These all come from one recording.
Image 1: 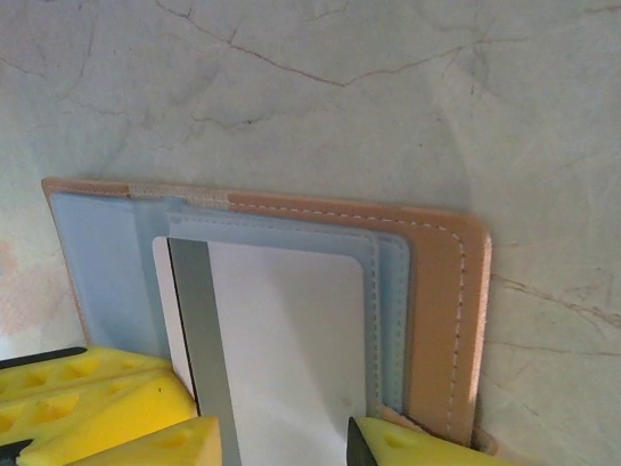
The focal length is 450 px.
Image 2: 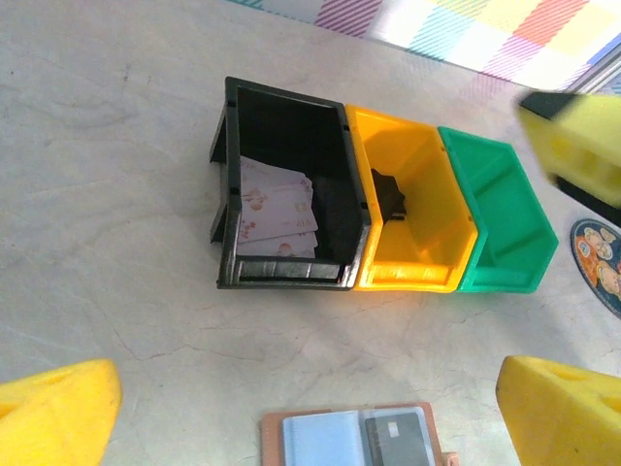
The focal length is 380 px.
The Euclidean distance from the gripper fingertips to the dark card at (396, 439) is 266 mm.
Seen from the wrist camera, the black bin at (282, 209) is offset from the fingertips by 23 mm to the left.
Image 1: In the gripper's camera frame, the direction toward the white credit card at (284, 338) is up.
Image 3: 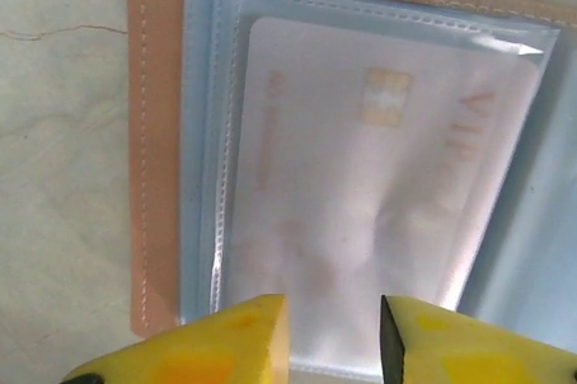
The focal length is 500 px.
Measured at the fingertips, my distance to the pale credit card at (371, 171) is 37 mm.
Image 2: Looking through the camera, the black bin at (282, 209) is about 378 mm away.
